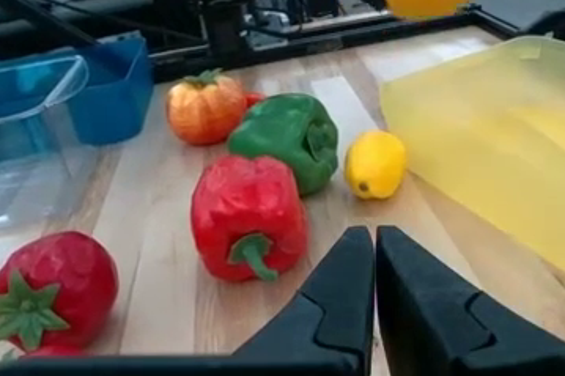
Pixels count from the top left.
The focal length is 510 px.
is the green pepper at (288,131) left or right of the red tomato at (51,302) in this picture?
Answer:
right
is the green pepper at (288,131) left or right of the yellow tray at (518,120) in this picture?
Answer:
left
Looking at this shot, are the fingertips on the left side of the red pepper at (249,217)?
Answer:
no
